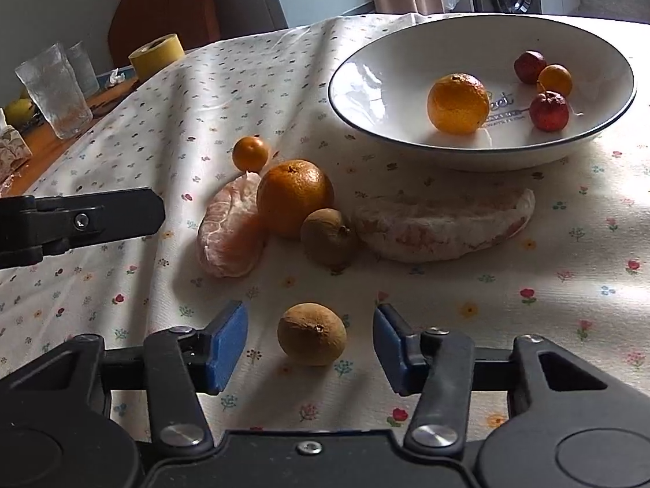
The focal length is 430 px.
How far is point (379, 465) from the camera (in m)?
0.051
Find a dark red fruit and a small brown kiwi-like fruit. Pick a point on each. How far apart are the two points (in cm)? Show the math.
Dark red fruit: at (548, 108), depth ≈ 22.0 cm
Small brown kiwi-like fruit: at (311, 331), depth ≈ 15.9 cm
Offset in the image plane ≈ 17.4 cm
Depth offset = 22.0 − 15.9 = 6.1 cm
Distance = √(offset in the image plane² + depth offset²) = √(17.4² + 6.1²) = 18.4 cm
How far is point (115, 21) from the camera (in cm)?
119.7
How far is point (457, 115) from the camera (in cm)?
24.0
